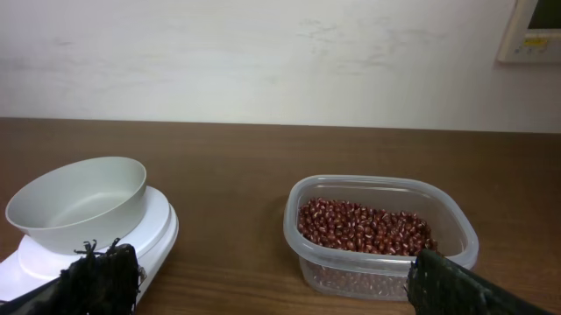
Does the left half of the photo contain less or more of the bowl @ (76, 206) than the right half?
more
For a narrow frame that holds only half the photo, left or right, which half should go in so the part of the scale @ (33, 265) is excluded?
right
